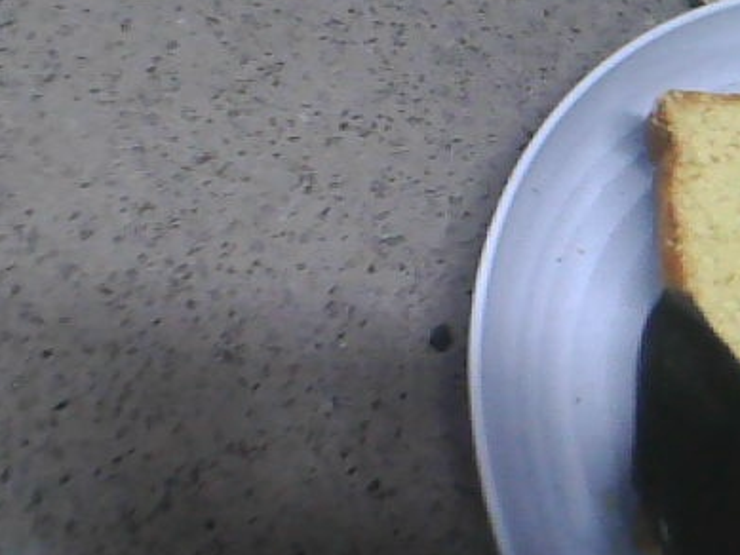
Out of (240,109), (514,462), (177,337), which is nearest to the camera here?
(514,462)

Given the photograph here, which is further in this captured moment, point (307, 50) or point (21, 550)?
point (307, 50)

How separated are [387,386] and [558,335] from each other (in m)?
0.045

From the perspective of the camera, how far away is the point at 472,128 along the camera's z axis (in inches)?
10.33

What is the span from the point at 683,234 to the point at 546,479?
6.6cm

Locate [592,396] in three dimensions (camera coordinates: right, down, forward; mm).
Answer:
(54, 29, 235)

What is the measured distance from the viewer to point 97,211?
0.797ft

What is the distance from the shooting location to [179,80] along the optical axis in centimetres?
25.8

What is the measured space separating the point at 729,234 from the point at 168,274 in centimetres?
13.9

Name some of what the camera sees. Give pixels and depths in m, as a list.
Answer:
- plate [562,354]: 0.236 m

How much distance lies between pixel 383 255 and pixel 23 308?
9.2 cm

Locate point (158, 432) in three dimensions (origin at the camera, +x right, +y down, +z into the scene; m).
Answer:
(-0.051, 0.037, 0.226)

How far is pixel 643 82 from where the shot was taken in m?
0.245

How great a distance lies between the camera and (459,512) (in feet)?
0.746

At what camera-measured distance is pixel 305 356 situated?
23.6cm

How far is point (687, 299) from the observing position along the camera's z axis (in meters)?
0.103

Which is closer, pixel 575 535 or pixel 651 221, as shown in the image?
pixel 575 535

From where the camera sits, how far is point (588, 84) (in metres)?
0.232
